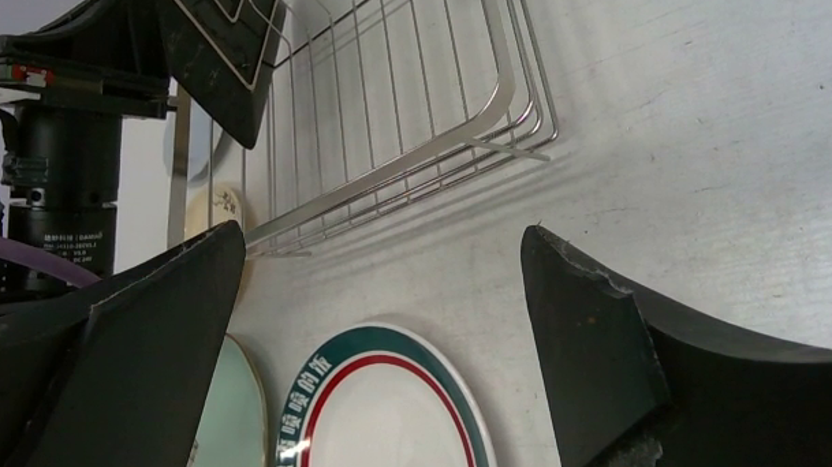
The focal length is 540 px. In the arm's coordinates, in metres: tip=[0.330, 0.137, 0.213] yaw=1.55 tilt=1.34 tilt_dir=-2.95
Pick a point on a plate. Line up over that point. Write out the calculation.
Plate: at (380, 422)
Where the gripper would land: (639, 309)
Offset right in the image ≈ -0.186 m
Offset up in the image ≈ -0.064 m
Image right, in the arm's axes = (cos(yaw), sin(yaw)) = (cos(1.55), sin(1.55)) = (0.021, 1.000)
Image up, in the arm's axes = (-sin(yaw), cos(yaw)) = (-1.000, 0.021)
Move = offset right × image right + offset up × image up = -0.186 × (0.021, 1.000) + (-0.064) × (-1.000, 0.021) = (0.060, -0.187) m
New position = tip + move = (0.330, 0.137) + (0.060, -0.187) = (0.390, -0.050) m
Distance to move = √(0.060² + (-0.187)²) = 0.196 m
Already lined up (within 0.02 m)? 0.196 ≥ 0.02, so no
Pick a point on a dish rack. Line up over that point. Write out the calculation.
Dish rack: at (410, 82)
Where the gripper would land: (639, 309)
Offset right in the image ≈ -0.153 m
Offset up in the image ≈ 0.195 m
Image right, in the arm's axes = (cos(yaw), sin(yaw)) = (cos(1.55), sin(1.55)) = (0.021, 1.000)
Image up, in the arm's axes = (-sin(yaw), cos(yaw)) = (-1.000, 0.021)
Move = offset right × image right + offset up × image up = -0.153 × (0.021, 1.000) + 0.195 × (-1.000, 0.021) = (-0.198, -0.149) m
New position = tip + move = (0.330, 0.137) + (-0.198, -0.149) = (0.132, -0.012) m
Distance to move = √((-0.198)² + (-0.149)²) = 0.248 m
Already lined up (within 0.02 m)? 0.248 ≥ 0.02, so no
